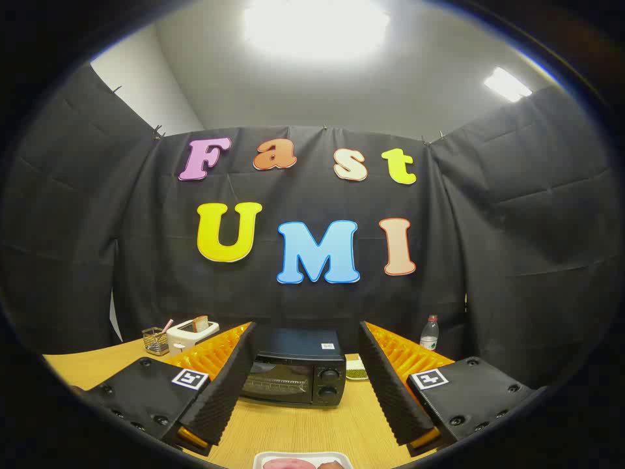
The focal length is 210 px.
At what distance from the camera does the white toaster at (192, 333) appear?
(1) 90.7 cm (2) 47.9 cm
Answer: 2
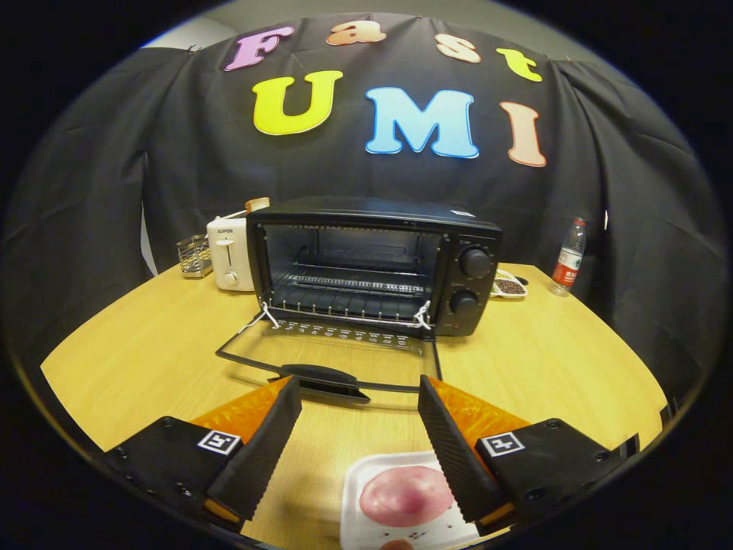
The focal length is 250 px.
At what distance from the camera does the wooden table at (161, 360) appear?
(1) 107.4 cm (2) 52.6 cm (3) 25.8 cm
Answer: 3
